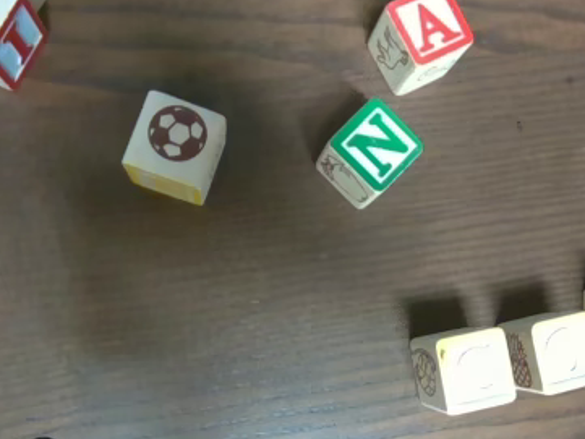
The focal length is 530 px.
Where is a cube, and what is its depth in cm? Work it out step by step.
Pixel: (373, 148)
Opposite edges: (335, 187), (401, 121)
Size in pixels = sqrt((401 - 335)^2 + (187 - 121)^2) = 93 px
Physical size: about 3.9 cm
Depth = focal length * physical size / size in pixels = 530 * 3.9 / 93 = 22.2 cm
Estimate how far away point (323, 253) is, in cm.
23.1
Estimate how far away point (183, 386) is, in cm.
21.6
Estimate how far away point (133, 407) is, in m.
0.21
